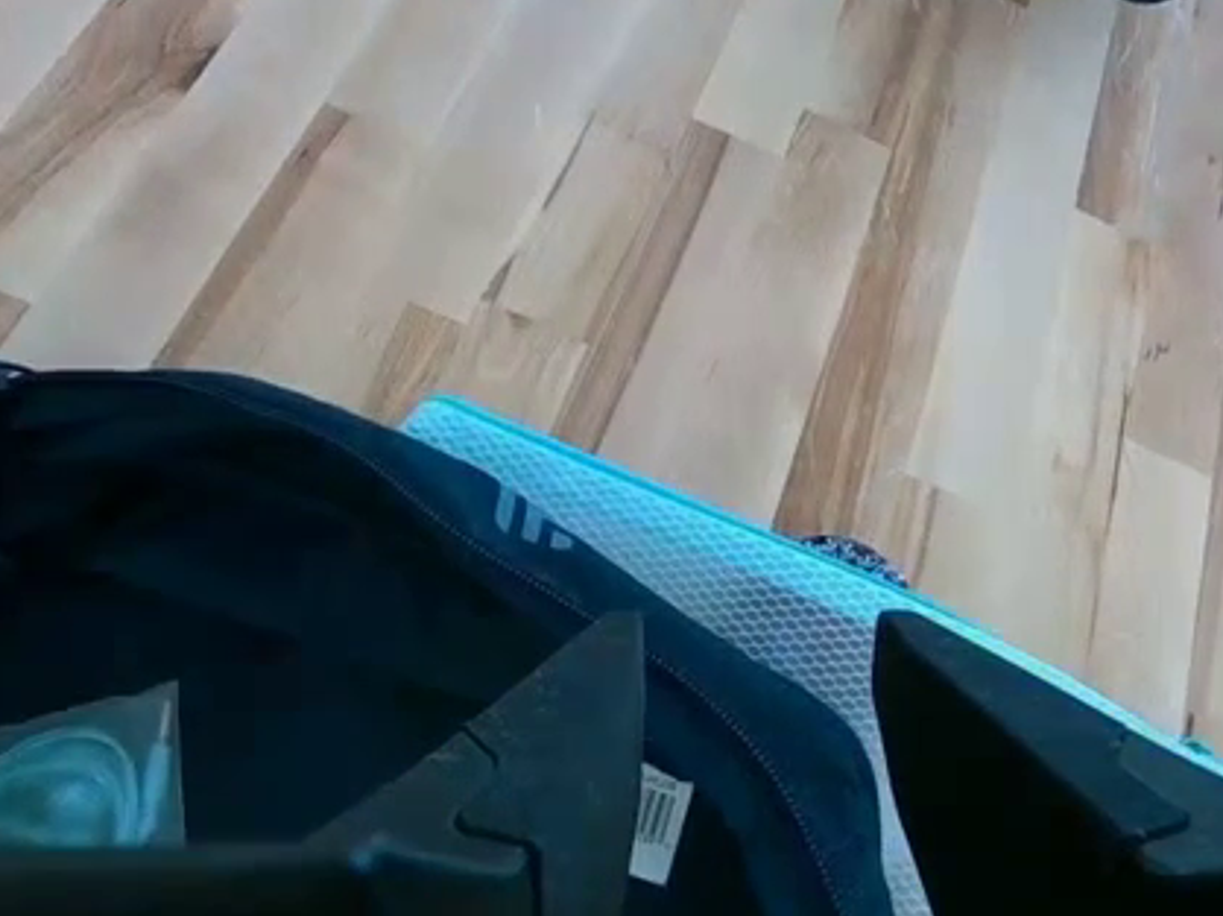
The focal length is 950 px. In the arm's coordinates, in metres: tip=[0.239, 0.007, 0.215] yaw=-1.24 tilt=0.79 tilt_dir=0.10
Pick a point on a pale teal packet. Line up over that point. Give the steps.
Pale teal packet: pixel (33, 782)
Where the gripper would land: (569, 826)
Offset right in the picture: about -0.154 m
Offset up in the picture: about 0.007 m
Picture right, in the arm's axes = (cos(yaw), sin(yaw)) = (cos(-1.24), sin(-1.24)) = (0.325, -0.946)
Picture up, in the arm's axes = (-sin(yaw), cos(yaw)) = (0.946, 0.325)
Move = offset right * picture right + offset up * picture up = -0.154 * (0.325, -0.946) + 0.007 * (0.946, 0.325) = (-0.043, 0.148) m
Goal = tip + move = (0.239, 0.007) + (-0.043, 0.148) = (0.196, 0.155) m
Length of the move = sqrt((-0.043)^2 + 0.148^2) = 0.154 m
Lined up to begin with (within 0.02 m)? 0.154 >= 0.02, so no
